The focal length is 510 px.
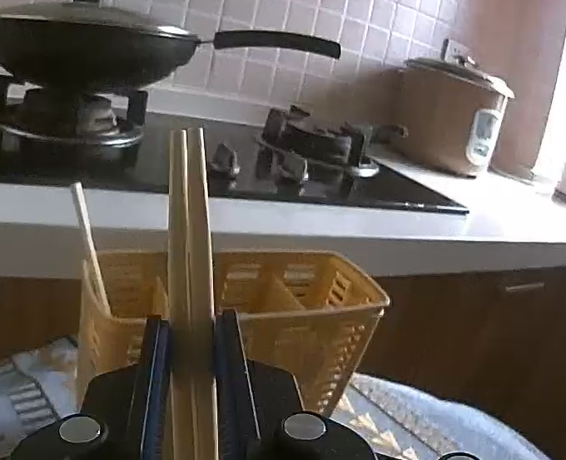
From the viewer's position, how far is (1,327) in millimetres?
402

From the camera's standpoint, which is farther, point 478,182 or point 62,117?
point 478,182

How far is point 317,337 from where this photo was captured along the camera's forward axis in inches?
11.94

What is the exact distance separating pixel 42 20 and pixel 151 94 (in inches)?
18.53

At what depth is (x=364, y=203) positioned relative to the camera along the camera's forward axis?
0.664 meters

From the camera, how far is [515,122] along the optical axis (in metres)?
1.453

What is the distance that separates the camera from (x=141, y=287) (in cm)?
30.4

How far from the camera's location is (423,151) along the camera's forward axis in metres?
1.148

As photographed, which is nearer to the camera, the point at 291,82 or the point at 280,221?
the point at 280,221

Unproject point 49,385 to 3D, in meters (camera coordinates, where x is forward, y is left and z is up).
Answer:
(0.359, 0.178, -0.125)

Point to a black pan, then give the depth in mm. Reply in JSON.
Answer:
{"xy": [87, 45], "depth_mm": 514}

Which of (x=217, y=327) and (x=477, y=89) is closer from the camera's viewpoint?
(x=217, y=327)

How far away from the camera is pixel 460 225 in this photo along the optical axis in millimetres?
709

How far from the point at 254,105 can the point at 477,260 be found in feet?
1.962

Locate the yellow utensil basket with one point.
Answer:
[279, 312]

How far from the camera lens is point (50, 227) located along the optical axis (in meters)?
0.377

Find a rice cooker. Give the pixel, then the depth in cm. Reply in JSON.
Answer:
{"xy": [454, 112], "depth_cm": 108.3}

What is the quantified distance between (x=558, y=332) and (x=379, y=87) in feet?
2.378

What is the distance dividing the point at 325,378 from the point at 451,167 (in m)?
0.899

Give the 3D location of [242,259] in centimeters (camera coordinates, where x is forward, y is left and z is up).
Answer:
(34.3, 2.7, -2.0)
